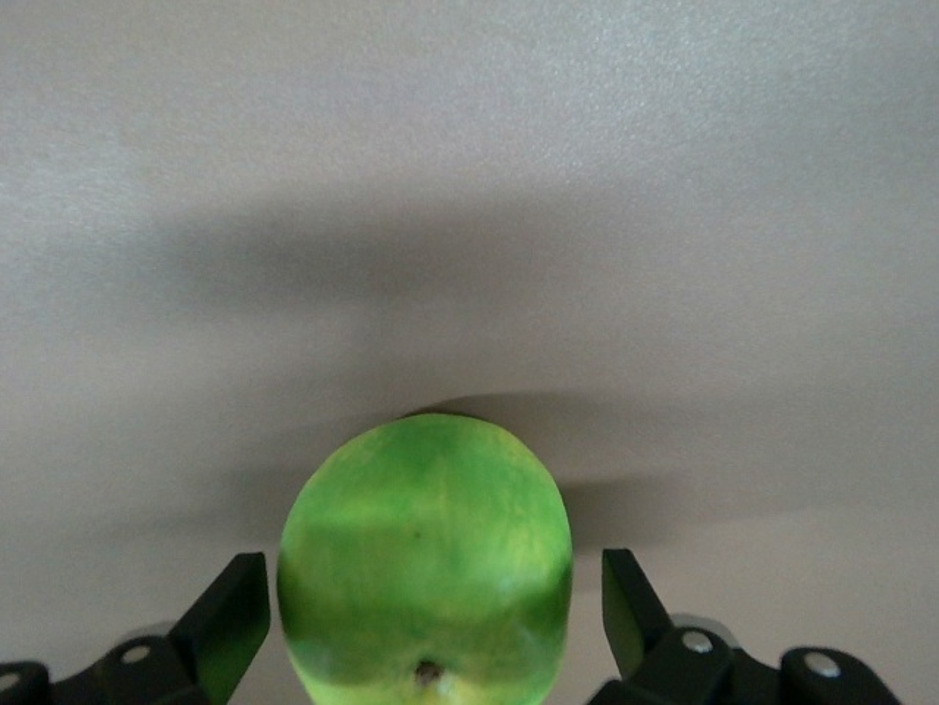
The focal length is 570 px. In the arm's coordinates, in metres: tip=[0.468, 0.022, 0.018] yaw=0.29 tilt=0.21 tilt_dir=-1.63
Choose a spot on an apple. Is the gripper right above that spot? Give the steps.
Apple: pixel (424, 560)
Spot straight below the gripper: (435, 561)
Offset right in the image ≈ 0.003 m
Offset up in the image ≈ 0.027 m
Image right, in the arm's axes = (cos(yaw), sin(yaw)) = (cos(0.29), sin(0.29)) = (0.958, 0.286)
Image up, in the arm's axes = (-sin(yaw), cos(yaw)) = (-0.286, 0.958)
Move = offset right × image right + offset up × image up = 0.003 × (0.958, 0.286) + 0.027 × (-0.286, 0.958) = (-0.005, 0.027) m
Target = tip + move = (0.468, 0.022) + (-0.005, 0.027) = (0.463, 0.049) m
Length of the move = √((-0.005)² + 0.027²) = 0.027 m
Lined up (within 0.02 m)? 0.027 ≥ 0.02, so no
